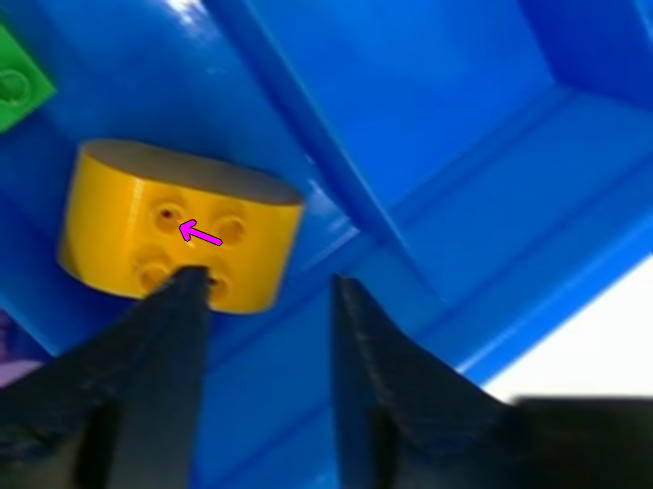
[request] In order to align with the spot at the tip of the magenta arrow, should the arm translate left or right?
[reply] left
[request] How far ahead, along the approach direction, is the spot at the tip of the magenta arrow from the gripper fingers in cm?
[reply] 3.0
